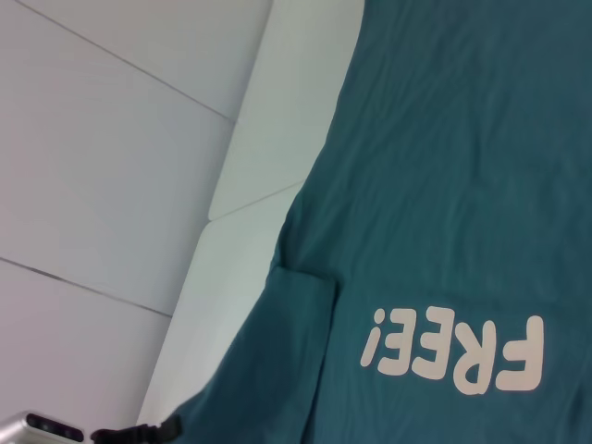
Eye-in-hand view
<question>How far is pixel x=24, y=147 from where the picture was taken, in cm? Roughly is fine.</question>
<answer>About 89 cm.</answer>
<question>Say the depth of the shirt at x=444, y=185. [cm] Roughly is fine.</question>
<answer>About 49 cm.</answer>
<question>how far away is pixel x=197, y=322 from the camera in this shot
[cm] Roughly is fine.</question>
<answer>About 84 cm.</answer>
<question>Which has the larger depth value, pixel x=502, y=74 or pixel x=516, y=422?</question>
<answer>Pixel x=502, y=74.</answer>
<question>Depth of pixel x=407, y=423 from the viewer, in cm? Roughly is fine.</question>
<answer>About 41 cm.</answer>
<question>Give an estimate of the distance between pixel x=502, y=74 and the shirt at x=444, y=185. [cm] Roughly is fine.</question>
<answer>About 11 cm.</answer>
